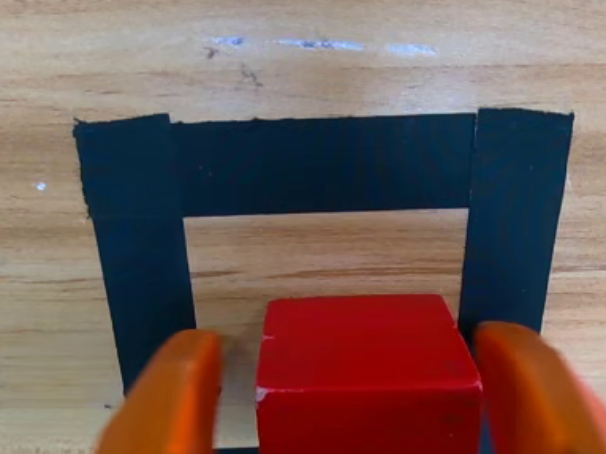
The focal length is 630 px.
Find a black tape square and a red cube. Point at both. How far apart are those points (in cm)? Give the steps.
Black tape square: at (325, 163), depth ~ 13.1 cm
Red cube: at (364, 389), depth ~ 11.1 cm
Offset across the image ~ 4.6 cm
Depth offset = 13.1 - 11.1 = 2.0 cm
Straight-line distance = sqrt(offset across the image**2 + depth offset**2) = sqrt(4.6**2 + 2.0**2) = 5.0 cm
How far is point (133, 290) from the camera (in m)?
0.144
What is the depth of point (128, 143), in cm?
12.9
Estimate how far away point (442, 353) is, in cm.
11.9
